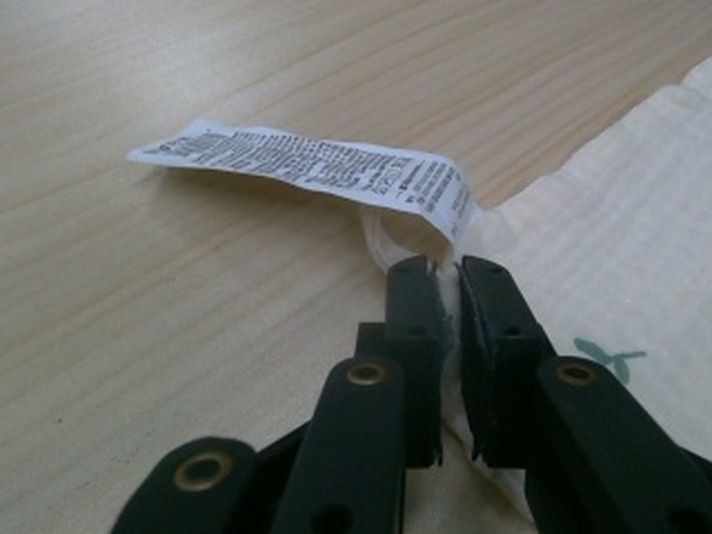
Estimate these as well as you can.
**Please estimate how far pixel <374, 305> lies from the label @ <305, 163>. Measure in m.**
I get 0.038 m.

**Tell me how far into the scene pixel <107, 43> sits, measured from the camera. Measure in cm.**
Approximately 16.4 cm.

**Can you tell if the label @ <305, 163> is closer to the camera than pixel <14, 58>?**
Yes

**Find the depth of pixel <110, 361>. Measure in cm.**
Roughly 10.8 cm from the viewpoint.

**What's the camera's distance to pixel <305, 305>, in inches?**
Somewhere near 4.6 in.

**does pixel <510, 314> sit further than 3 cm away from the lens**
Yes

